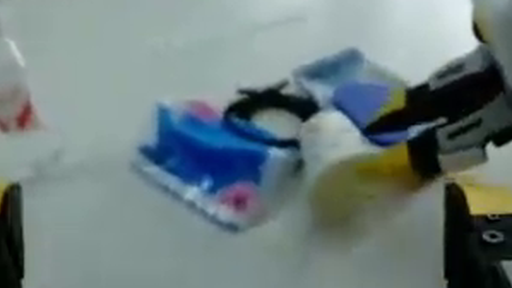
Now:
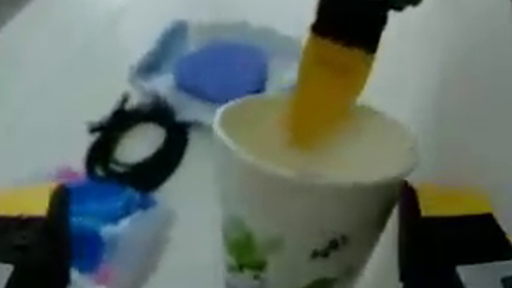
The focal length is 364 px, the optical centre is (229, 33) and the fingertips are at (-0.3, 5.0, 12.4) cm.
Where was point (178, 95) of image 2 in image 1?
[330, 106]
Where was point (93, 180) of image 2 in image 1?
[228, 129]
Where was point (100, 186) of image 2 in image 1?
[235, 136]
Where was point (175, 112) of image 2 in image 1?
[316, 116]
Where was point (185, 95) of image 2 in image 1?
[336, 110]
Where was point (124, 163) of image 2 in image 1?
[261, 131]
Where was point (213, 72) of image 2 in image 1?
[363, 104]
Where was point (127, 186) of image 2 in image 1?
[267, 145]
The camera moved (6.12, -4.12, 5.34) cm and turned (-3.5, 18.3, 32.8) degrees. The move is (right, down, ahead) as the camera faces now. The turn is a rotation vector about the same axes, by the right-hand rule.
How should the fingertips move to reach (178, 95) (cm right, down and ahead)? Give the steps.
In image 1: (330, 106)
Lens distortion: too large to triangulate
Estimated depth ≈ 36.4 cm
Right of the camera = (x - centre x) * depth / focal length = (178 - 229) * 36.4 / 364 = -5.1 cm
Down from the camera = (y - centre y) * depth / focal length = (95 - 33) * 36.4 / 364 = 6.2 cm
Offset = (right, down, depth) - fingertips = (-5.1, 6.2, 36.4) - (-0.3, 5.0, 12.4) = (-4.8, 1.2, 24.0) cm
Between the fingers? no
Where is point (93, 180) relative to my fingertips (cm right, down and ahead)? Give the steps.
In image 1: (228, 129)
Lens distortion: too large to triangulate
Estimated depth ≈ 29.1 cm
Right of the camera ≈ -12.2 cm
Down from the camera ≈ 13.2 cm
Offset = (right, down, depth) - fingertips = (-12.2, 13.2, 29.1) - (-0.3, 5.0, 12.4) = (-11.9, 8.2, 16.7) cm
Between the fingers? no
